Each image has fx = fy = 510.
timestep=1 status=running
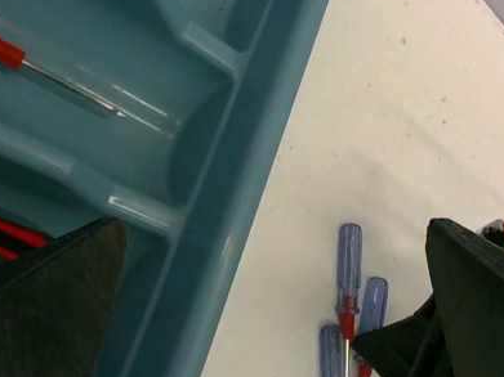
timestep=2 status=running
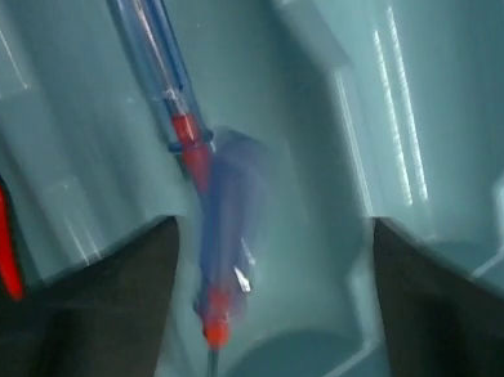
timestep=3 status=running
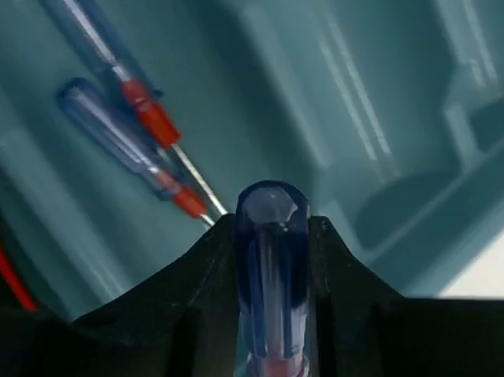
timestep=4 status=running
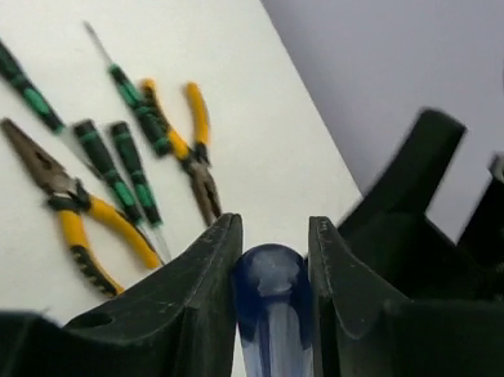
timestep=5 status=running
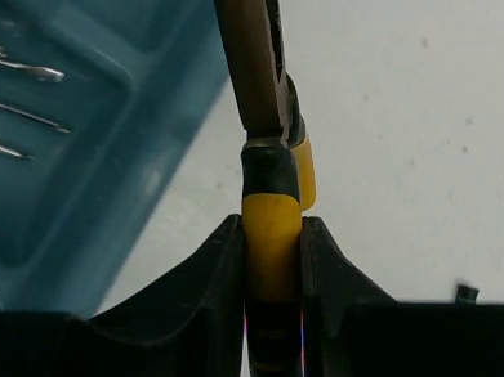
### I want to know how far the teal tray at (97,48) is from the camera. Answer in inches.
9.6 inches

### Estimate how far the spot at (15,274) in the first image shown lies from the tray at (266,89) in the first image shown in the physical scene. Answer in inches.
9.5 inches

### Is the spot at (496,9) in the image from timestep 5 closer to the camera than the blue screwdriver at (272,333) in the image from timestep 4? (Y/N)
N

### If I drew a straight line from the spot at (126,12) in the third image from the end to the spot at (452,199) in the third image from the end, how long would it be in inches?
9.1 inches

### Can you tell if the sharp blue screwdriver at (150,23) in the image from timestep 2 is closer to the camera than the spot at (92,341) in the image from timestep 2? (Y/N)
N

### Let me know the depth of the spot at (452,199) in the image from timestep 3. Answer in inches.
12.9 inches

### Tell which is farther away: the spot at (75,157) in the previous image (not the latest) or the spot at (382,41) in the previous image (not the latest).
The spot at (382,41) in the previous image (not the latest)

